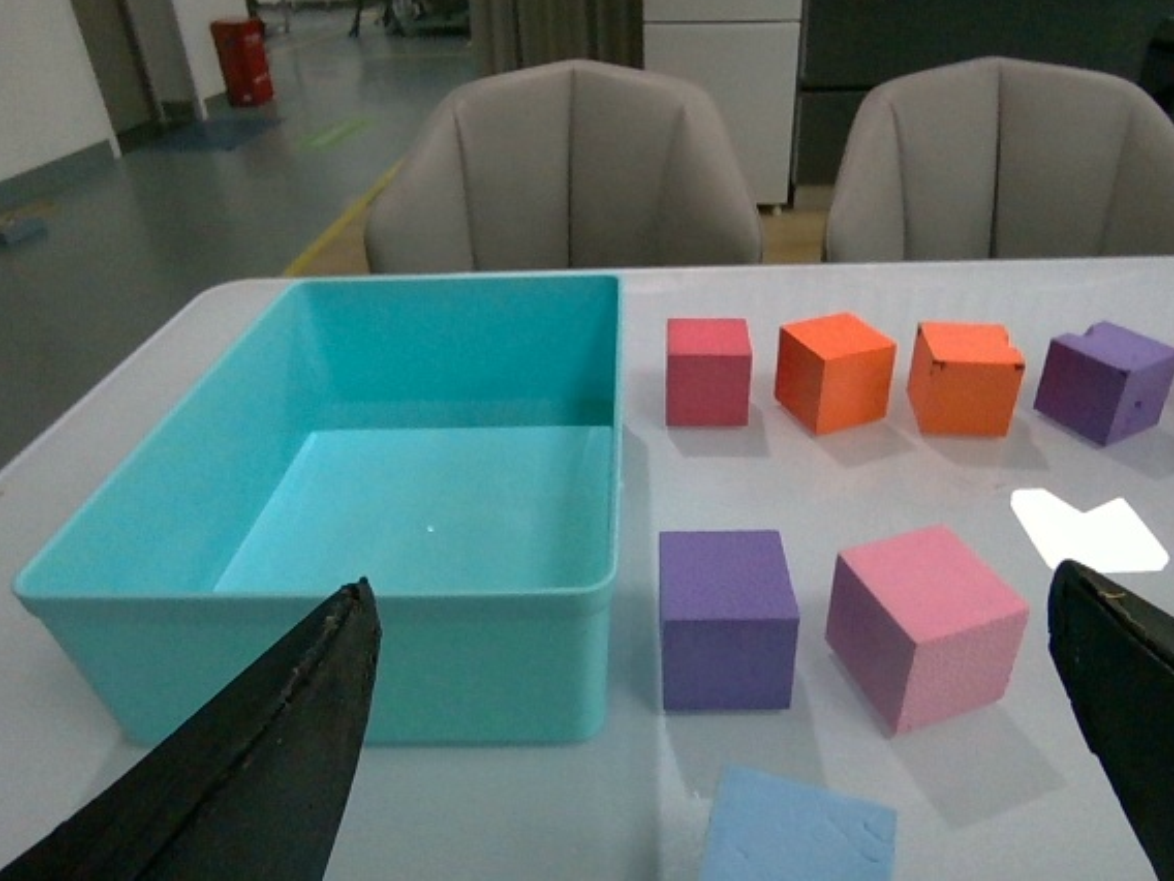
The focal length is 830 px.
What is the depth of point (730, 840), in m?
0.27
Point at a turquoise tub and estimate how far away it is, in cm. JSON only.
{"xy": [412, 435], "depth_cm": 59.2}
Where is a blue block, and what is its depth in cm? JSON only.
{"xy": [778, 830], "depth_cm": 26.7}
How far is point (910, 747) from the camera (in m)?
0.36
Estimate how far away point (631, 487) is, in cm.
53.9
